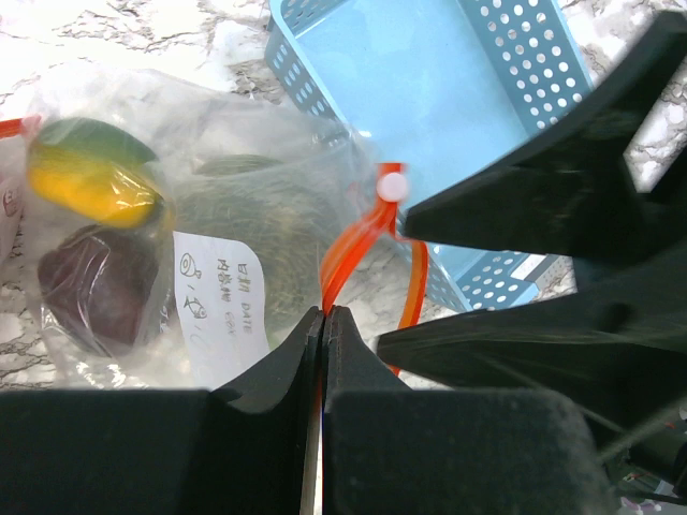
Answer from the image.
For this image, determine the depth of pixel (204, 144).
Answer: 32.6 centimetres.
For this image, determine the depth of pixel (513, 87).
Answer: 41.3 centimetres.
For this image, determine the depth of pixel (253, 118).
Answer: 33.8 centimetres.
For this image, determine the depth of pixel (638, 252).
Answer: 14.8 centimetres.
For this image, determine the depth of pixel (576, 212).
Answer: 17.2 centimetres.
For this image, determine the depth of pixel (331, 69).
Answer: 35.4 centimetres.
